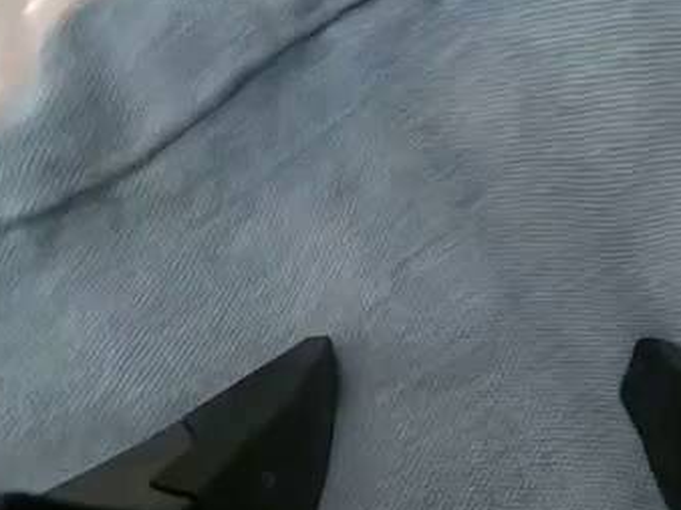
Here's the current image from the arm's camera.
Operator: how much left or right till im lined up with the denim @ (587, 154)
Measure in mm.
Robot: 17 mm right
Operator: Check the wrist cam and decide if the hand goes up or down to aim at the denim @ (587, 154).
Robot: up
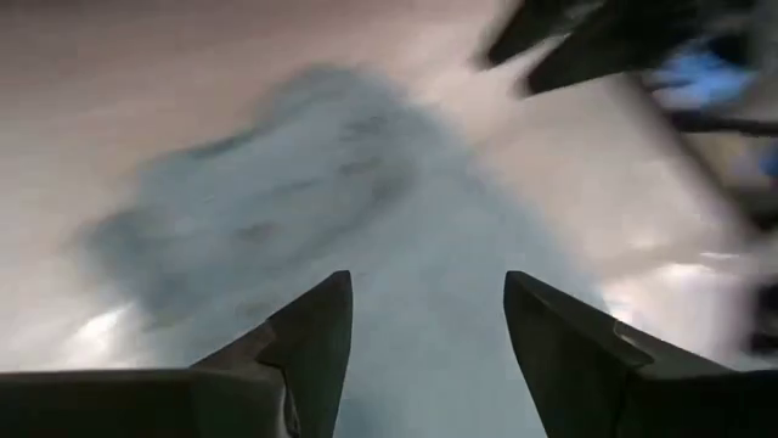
Operator: how much left or right till im lined up with the cloth @ (364, 219)
Measure in mm.
Robot: 33 mm left
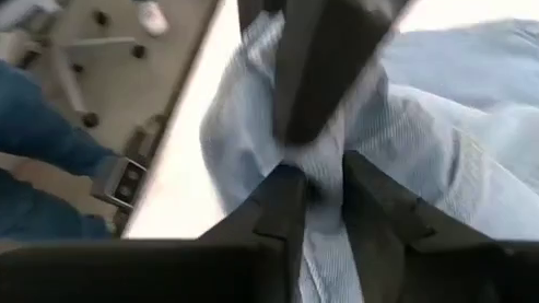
Operator: how much left or right till im lined up with the denim @ (318, 163)
Measure in mm.
Robot: 3 mm left
